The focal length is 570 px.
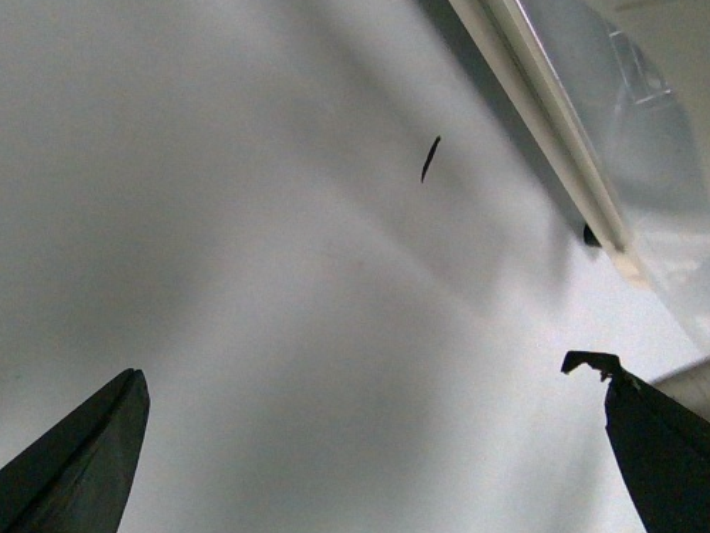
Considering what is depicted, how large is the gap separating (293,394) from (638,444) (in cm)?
11.3

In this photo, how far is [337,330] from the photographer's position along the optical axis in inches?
7.89

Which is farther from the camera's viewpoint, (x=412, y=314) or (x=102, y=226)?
(x=412, y=314)

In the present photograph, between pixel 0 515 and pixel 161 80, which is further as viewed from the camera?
pixel 161 80

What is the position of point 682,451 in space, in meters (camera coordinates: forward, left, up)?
(0.085, -0.047, -0.027)

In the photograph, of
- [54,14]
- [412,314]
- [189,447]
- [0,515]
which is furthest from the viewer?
[412,314]

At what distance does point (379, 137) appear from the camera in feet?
0.686

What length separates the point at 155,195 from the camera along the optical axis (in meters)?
0.141

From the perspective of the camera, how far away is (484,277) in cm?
28.2

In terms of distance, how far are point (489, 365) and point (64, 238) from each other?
0.224m

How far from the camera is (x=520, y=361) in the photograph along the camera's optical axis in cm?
32.2

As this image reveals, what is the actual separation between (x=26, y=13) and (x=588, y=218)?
263mm

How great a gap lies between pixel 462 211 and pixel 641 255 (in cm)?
12.0

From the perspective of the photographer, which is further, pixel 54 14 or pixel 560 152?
pixel 560 152

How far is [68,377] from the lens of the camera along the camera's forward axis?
5.00 inches

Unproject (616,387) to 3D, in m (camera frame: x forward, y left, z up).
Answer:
(0.102, -0.045, -0.021)

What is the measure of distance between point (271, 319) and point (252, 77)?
0.073 meters

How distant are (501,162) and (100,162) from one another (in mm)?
206

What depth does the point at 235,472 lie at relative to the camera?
169 millimetres

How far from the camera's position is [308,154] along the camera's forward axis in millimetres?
182

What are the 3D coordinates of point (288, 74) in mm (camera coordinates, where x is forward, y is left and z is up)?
(173, 20, 59)

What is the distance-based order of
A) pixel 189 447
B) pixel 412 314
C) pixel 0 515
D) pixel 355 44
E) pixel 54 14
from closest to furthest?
1. pixel 0 515
2. pixel 54 14
3. pixel 189 447
4. pixel 355 44
5. pixel 412 314

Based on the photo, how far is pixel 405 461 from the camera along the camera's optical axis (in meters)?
0.242
